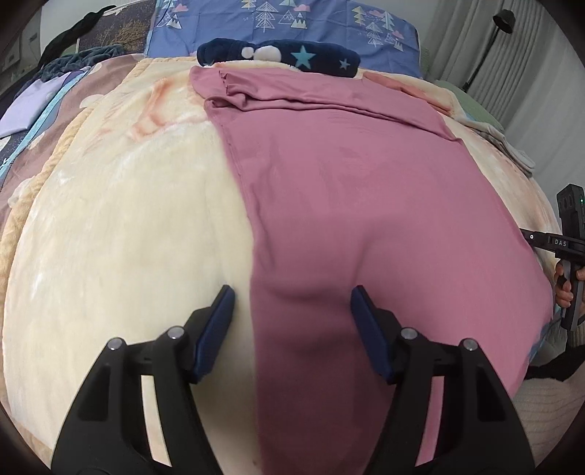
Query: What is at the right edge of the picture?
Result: A black gripper device held by a hand
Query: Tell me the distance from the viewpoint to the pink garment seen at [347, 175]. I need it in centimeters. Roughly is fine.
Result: 18 cm.
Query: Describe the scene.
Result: A large dusky pink cloth is spread over a cream-coloured surface that looks like a bed. Behind it are a navy star-print fabric item and a blue fabric with a tree pattern. Black gripper fingers are in the foreground, and another black gripper device is held at the right.
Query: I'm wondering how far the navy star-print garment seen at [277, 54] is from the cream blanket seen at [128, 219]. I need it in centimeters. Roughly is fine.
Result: 45 cm.
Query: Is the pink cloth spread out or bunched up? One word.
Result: Spread
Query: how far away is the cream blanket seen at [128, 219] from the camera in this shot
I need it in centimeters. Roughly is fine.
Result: 12 cm.
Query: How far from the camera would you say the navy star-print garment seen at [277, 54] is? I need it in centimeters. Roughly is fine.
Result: 37 cm.
